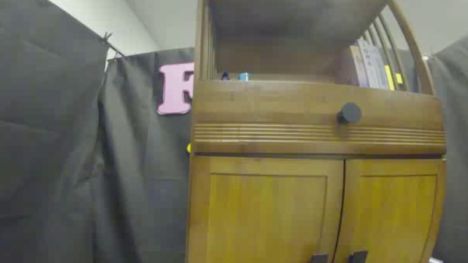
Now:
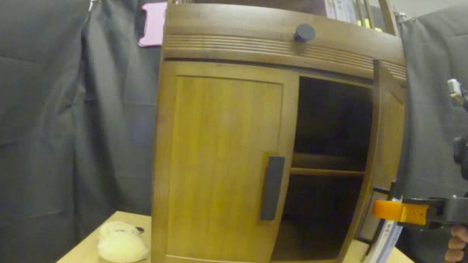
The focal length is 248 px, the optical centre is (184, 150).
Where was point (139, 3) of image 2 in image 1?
[156, 64]
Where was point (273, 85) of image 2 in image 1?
[317, 178]
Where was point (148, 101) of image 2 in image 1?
[171, 174]
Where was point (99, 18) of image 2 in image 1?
[115, 80]
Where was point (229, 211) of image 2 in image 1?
out of view
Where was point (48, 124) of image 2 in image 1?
[67, 195]
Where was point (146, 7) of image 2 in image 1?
[164, 69]
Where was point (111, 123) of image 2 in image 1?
[133, 196]
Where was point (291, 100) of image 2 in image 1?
[335, 192]
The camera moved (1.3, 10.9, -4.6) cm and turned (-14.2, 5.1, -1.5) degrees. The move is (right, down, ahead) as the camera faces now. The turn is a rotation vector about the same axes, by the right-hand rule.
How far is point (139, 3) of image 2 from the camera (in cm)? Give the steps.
Match in image 1: (156, 64)
Lens distortion: too large to triangulate
Depth by eye ≈ 118.1 cm
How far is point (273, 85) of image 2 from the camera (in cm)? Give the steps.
Match in image 1: (317, 178)
Lens distortion: too large to triangulate
Depth by eye ≈ 44.8 cm
